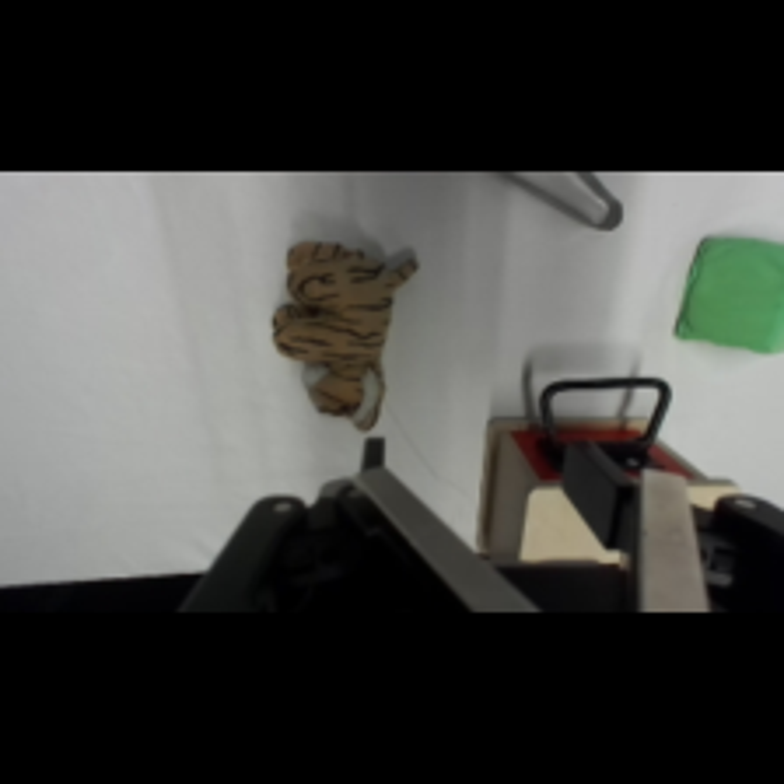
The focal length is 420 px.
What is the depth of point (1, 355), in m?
0.344
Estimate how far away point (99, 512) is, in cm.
40.7
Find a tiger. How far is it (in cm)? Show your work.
Location: (337, 323)
Edges: (273, 313), (382, 340)
Span in pixels = √((382 - 273)² + (340 - 313)²) = 112 px
Physical span ≈ 8.2 cm
Distance = focal length · physical span / span in pixels = 420 · 8.2 / 112 = 30.7 cm
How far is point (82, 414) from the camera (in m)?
0.367
